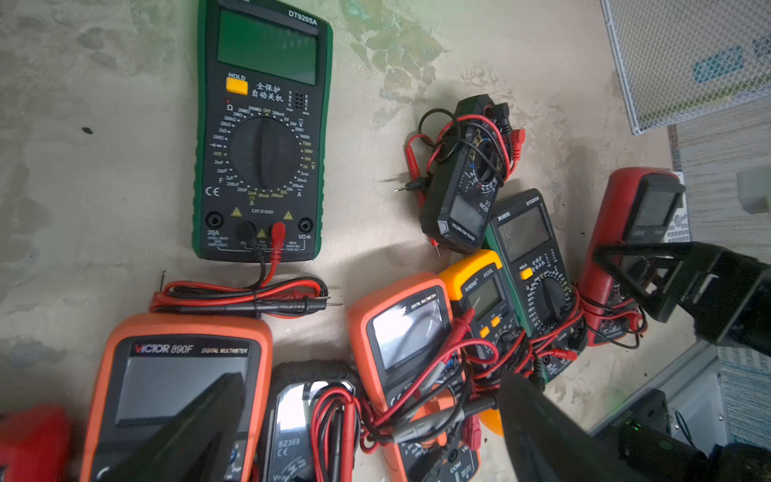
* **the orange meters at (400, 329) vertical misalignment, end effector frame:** down by 5.1 cm
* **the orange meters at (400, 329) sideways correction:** right by 1.7 cm
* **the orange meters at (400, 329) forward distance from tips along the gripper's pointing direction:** 7.6 cm
